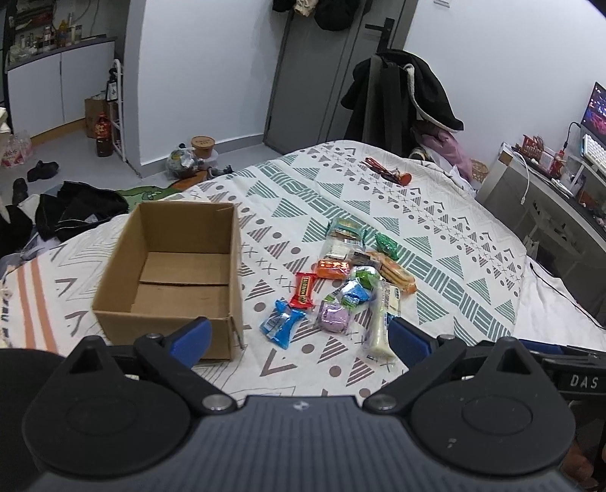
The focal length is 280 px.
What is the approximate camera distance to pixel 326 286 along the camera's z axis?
43.7 centimetres

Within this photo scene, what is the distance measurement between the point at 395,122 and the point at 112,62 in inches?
89.12

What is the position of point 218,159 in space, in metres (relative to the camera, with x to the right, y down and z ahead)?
(-0.491, -0.562, 1.597)

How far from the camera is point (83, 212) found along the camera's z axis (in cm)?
75.9

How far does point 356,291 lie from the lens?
0.40 meters

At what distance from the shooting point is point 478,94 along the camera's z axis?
902 millimetres

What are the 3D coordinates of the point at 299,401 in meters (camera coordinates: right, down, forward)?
(0.000, 0.036, 0.061)

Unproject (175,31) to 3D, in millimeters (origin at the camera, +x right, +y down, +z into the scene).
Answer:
(-584, -1045, 928)

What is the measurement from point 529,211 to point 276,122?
1590 millimetres

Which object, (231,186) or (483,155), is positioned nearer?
(231,186)

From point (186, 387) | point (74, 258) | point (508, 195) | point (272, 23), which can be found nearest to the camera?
point (186, 387)

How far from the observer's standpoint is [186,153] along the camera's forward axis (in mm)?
1319

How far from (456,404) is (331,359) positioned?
29.9 centimetres

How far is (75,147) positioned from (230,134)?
1.18m

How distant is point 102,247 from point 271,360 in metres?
0.33

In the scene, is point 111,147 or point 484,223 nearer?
point 484,223

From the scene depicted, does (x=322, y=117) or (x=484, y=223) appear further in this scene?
(x=322, y=117)

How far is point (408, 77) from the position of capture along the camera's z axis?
0.83 metres

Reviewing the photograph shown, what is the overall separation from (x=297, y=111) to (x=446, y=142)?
1.03 meters

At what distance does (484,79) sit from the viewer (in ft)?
2.77

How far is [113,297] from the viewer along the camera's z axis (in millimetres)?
279

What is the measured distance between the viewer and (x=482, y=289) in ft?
1.63

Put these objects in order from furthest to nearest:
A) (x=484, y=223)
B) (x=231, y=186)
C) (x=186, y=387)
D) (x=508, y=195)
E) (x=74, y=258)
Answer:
1. (x=508, y=195)
2. (x=484, y=223)
3. (x=231, y=186)
4. (x=74, y=258)
5. (x=186, y=387)
